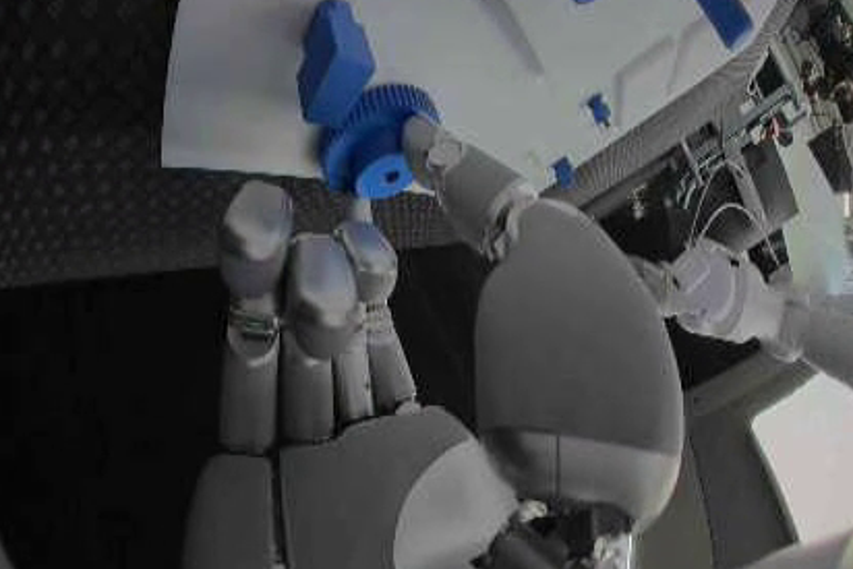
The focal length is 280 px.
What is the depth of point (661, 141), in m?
0.42
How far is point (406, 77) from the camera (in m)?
0.11
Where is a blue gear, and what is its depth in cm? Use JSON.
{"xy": [365, 158], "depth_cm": 11.4}
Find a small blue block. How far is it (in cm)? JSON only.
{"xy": [336, 65], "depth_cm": 6.0}
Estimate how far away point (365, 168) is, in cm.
11.5
